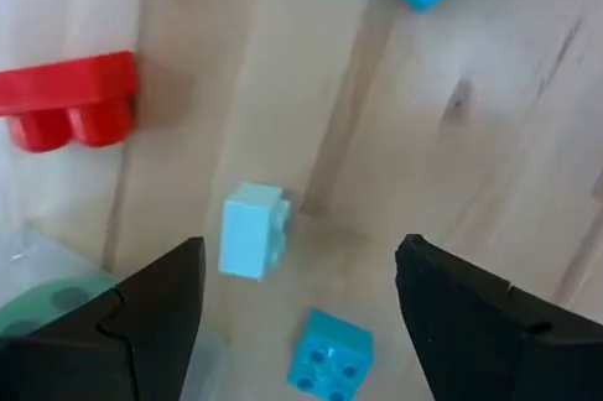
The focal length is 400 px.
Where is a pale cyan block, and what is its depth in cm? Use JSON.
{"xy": [254, 230], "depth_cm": 16.2}
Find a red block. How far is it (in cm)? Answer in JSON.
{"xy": [58, 97], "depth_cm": 16.6}
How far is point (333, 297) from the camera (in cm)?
19.7
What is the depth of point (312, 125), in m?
0.178
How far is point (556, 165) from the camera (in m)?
0.160
